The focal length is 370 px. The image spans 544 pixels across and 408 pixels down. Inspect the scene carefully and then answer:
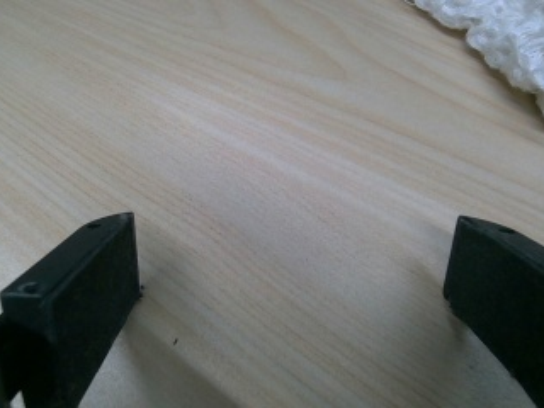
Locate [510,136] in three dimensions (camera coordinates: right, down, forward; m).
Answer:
(0.082, -0.023, 0.131)

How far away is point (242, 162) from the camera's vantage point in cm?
12.1

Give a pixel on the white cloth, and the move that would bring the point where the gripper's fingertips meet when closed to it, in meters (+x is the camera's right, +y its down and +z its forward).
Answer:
(541, 46), offset (0.095, -0.064, 0.026)

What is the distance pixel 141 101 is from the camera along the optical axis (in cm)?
13.1

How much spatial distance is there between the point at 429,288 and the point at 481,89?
8.4 centimetres

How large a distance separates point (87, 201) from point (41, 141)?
31 mm

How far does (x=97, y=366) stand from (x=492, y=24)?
0.167 metres

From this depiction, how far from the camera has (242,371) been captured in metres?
0.090

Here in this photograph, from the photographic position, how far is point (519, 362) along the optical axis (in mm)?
71

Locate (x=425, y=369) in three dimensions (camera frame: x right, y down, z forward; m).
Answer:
(0.038, 0.041, 0.093)

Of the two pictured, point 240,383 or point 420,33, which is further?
point 420,33

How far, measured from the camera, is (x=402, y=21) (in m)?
0.160

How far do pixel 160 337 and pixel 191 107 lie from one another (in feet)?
0.257

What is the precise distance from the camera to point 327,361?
9.2 cm

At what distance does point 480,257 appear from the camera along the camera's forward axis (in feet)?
0.260

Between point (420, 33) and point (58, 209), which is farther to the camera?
point (420, 33)

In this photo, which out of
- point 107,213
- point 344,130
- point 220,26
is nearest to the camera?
point 107,213

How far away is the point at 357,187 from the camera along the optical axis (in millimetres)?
118
